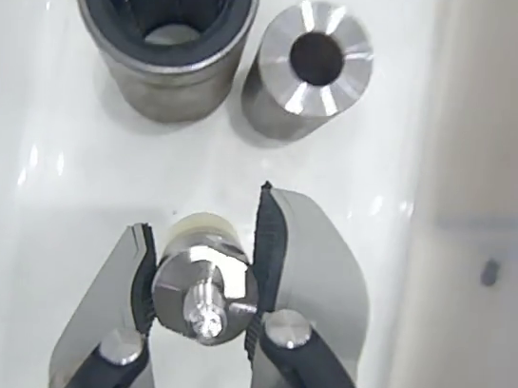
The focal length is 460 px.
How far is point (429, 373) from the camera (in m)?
0.185
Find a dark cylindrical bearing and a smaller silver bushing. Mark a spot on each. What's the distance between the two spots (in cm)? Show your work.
Dark cylindrical bearing: at (167, 18), depth ≈ 18.2 cm
Smaller silver bushing: at (309, 70), depth ≈ 15.7 cm
Difference in the image plane ≈ 6.0 cm
Depth difference = 18.2 − 15.7 = 2.5 cm
Distance = √(difference in the image plane² + depth difference²) = √(6.0² + 2.5²) = 6.5 cm
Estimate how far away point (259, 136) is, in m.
0.200
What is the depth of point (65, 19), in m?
0.193
